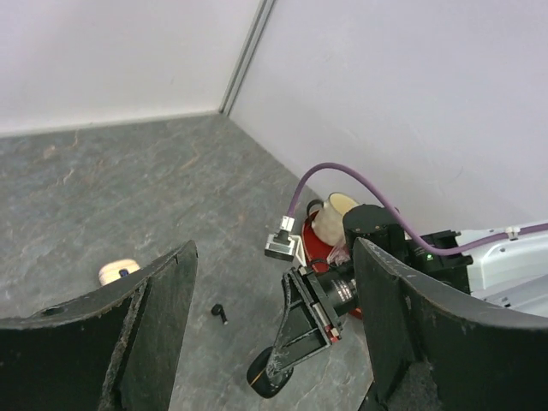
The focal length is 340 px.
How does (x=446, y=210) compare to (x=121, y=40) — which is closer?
(x=121, y=40)

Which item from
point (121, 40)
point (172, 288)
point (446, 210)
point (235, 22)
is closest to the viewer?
point (172, 288)

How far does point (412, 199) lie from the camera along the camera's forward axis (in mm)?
795

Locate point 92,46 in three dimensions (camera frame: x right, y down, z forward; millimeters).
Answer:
(-339, -291, 601)

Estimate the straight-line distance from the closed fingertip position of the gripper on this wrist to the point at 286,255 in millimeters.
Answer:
309

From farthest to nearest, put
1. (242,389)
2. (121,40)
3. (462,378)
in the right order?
1. (121,40)
2. (242,389)
3. (462,378)

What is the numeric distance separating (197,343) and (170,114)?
0.600 metres

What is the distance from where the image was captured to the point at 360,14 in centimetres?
73.7

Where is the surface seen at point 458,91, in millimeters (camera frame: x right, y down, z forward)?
(367, -237, 679)

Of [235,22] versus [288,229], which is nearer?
[288,229]

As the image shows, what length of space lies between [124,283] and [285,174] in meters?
0.793

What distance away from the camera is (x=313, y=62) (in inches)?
32.59

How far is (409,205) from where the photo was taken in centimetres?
80.2

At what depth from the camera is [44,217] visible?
48.6 cm

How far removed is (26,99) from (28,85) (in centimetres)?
2.8

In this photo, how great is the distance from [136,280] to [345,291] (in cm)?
34.9

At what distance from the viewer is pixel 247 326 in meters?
0.506

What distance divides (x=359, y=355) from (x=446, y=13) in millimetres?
667

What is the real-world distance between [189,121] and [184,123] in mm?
25

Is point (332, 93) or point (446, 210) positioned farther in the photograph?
point (332, 93)

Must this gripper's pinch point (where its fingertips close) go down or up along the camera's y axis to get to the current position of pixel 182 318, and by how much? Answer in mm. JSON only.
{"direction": "down", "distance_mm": 24}

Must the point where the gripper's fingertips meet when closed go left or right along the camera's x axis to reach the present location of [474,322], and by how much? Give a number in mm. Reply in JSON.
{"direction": "right", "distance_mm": 38}

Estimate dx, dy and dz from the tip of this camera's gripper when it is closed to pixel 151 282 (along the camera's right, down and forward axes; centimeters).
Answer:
(-3.5, 0.3, -5.2)

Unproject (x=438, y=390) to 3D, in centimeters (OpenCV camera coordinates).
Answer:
(3.5, 4.0, 7.3)

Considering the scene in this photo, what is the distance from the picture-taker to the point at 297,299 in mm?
406

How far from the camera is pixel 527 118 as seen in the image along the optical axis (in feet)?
2.076

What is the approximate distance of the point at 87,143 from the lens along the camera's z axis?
2.090ft
